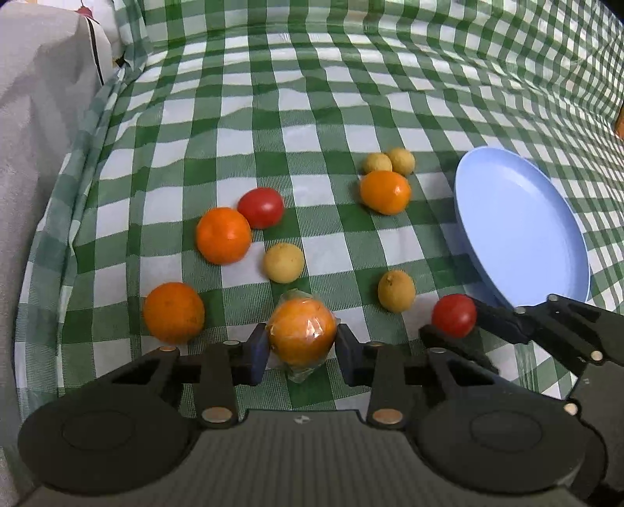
The plastic-wrapped orange @ (300,328) is the target; the vertical direction the green-and-white checked plastic cloth @ (239,96) needs to travel in the image is down.
To place the green-and-white checked plastic cloth @ (239,96) at the blue plate @ (527,249), the robot would have to move it horizontally to the right in the image.
The vertical direction in the picture that takes the blue plate @ (527,249) to the plastic-wrapped orange @ (300,328) is down.
The plastic-wrapped orange @ (300,328), compared to the blue plate @ (527,249), appears on the left side in the image.
